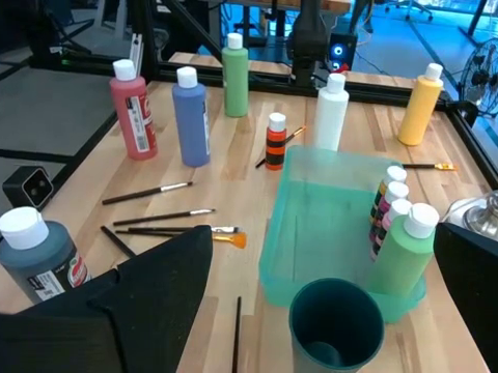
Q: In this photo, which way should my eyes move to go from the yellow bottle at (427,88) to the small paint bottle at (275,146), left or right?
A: left
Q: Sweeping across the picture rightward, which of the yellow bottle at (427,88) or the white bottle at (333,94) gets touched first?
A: the white bottle
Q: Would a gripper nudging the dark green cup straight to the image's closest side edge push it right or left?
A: right
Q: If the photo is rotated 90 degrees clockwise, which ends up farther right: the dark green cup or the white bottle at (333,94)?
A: the white bottle
